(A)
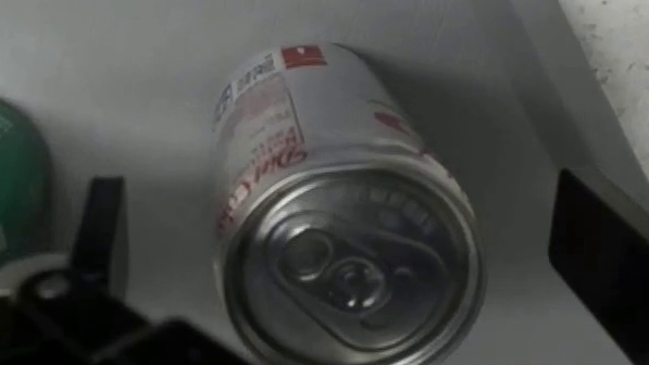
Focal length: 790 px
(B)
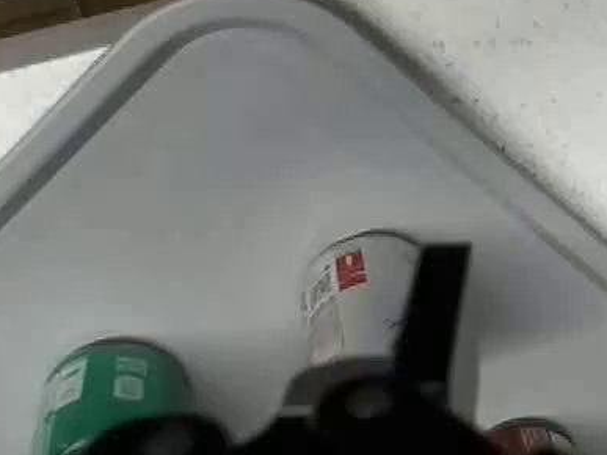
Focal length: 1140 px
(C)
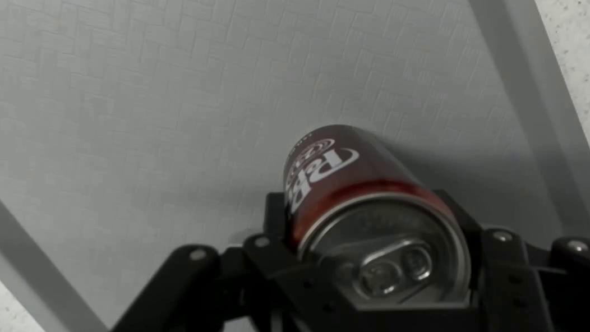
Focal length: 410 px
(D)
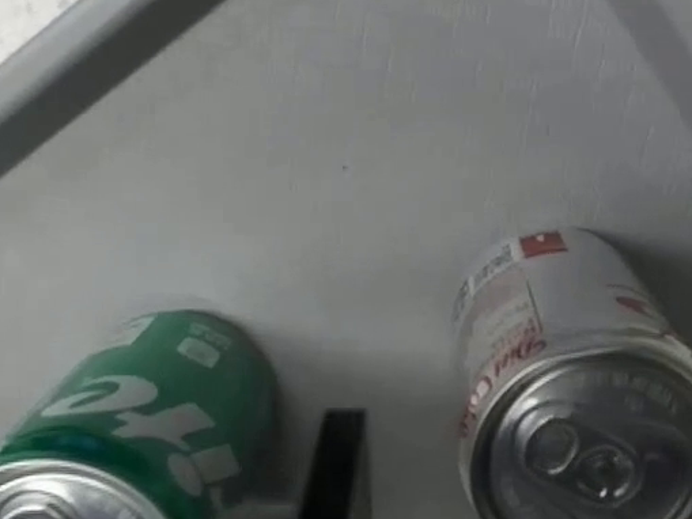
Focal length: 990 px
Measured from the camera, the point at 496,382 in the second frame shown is 20.8 inches away.
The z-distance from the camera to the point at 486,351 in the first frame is 12.0 inches.
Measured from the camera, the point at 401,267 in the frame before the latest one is 5.2 inches away.
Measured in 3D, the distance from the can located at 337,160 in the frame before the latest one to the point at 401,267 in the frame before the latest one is 1.8 inches.
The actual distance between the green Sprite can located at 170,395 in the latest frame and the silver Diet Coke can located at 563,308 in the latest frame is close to 3.8 inches.
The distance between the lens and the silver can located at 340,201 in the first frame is 6.4 inches.
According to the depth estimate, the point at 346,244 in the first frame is 6.5 inches from the camera.
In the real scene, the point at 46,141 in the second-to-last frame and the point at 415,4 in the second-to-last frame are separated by 8.0 inches, point to point.
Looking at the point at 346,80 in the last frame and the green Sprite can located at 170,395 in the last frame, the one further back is the point at 346,80 in the last frame.
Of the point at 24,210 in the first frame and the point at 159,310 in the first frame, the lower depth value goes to the point at 24,210 in the first frame.
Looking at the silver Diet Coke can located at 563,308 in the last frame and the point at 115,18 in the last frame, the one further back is the point at 115,18 in the last frame.
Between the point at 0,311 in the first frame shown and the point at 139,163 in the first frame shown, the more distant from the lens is the point at 139,163 in the first frame shown.
